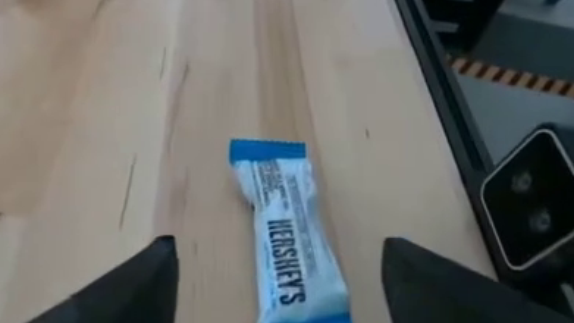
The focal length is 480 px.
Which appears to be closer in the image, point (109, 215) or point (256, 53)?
point (109, 215)

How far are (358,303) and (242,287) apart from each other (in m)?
0.04

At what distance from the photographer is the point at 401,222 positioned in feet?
0.69

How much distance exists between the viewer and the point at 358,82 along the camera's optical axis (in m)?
0.26

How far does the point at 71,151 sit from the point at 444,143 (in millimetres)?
178

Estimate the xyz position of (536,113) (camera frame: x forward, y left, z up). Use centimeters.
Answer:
(180.1, -88.9, 17.0)

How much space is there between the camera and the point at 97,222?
17.6cm

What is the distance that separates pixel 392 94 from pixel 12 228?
19.6 cm

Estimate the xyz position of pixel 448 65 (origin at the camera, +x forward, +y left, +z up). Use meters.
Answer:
(0.291, -0.094, 0.056)

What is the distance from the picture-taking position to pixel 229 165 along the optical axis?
0.21 meters

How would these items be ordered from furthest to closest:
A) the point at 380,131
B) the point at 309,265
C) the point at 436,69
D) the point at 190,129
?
the point at 436,69
the point at 380,131
the point at 190,129
the point at 309,265

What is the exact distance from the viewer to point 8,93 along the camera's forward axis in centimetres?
20.6

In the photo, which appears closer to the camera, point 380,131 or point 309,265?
point 309,265

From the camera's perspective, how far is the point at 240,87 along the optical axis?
24.2 cm

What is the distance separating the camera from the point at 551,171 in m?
0.18

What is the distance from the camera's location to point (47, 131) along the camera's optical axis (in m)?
0.20

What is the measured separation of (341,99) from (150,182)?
11.1 centimetres

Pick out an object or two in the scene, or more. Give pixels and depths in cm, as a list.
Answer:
- candy (288, 247): 16.4 cm
